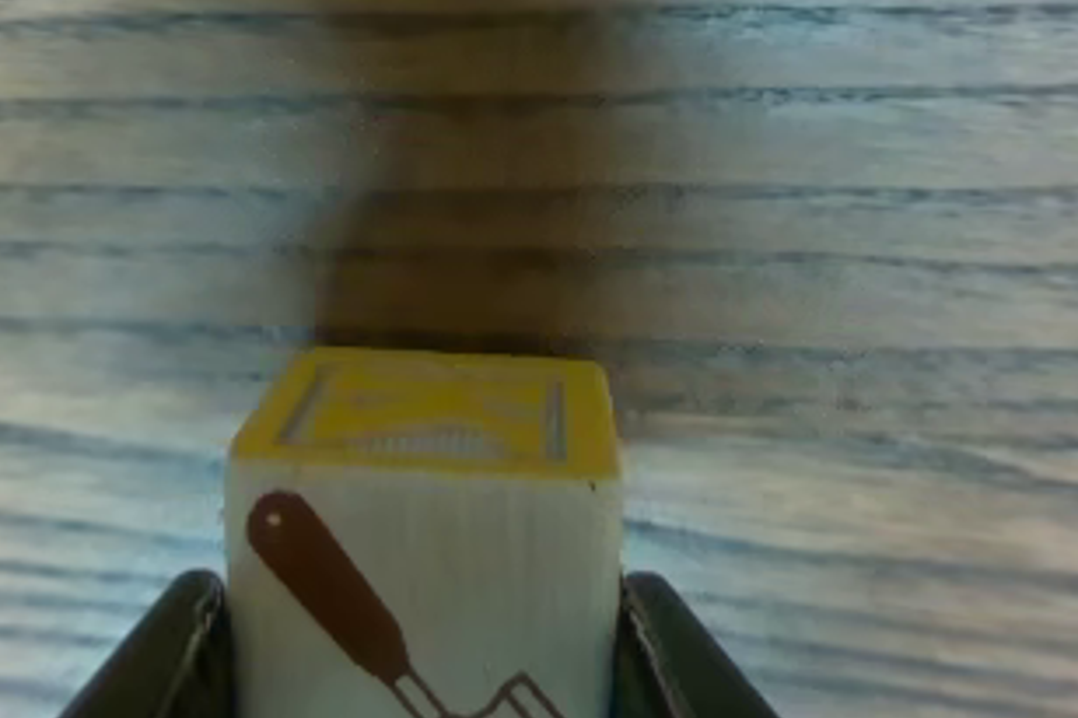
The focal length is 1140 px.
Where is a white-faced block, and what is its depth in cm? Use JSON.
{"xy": [421, 478], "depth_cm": 8.3}
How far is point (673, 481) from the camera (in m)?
0.116
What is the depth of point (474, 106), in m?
0.109
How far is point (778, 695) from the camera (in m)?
0.120
